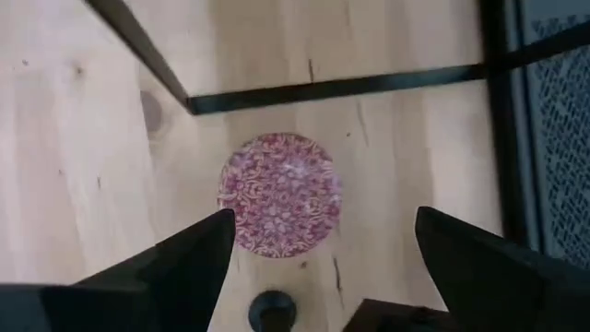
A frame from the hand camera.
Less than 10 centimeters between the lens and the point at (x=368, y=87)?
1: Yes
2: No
2

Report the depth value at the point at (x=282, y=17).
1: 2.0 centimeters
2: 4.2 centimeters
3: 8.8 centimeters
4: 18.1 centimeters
4

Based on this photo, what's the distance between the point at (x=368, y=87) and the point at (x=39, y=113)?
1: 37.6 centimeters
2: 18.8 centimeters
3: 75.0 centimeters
2

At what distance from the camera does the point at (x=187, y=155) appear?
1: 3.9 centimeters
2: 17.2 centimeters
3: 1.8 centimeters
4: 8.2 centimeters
2

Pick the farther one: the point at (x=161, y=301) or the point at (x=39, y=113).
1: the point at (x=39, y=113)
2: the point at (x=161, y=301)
1

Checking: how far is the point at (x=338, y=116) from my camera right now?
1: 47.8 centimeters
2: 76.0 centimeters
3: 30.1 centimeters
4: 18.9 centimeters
4

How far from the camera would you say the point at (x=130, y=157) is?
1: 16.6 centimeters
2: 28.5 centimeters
1

